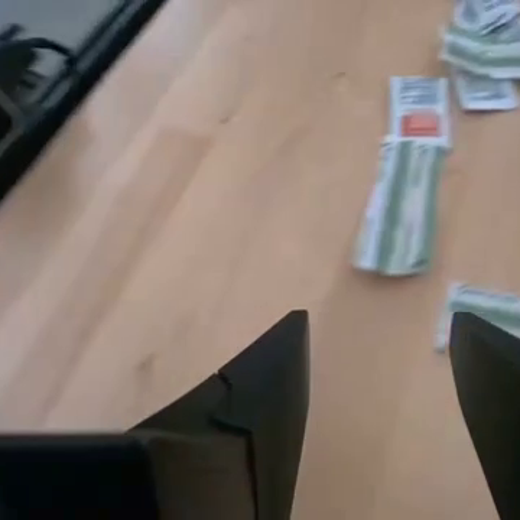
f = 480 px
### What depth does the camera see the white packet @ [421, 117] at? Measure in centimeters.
27.1 centimeters

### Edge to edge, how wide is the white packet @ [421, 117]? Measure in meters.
0.033 meters

